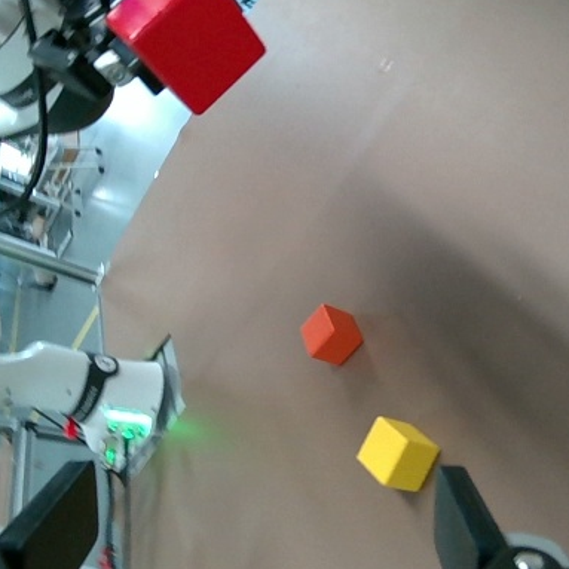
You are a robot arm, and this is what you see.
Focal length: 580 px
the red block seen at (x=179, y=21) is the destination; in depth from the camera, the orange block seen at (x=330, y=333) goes closer
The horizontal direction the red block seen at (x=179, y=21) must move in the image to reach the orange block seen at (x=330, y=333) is right.
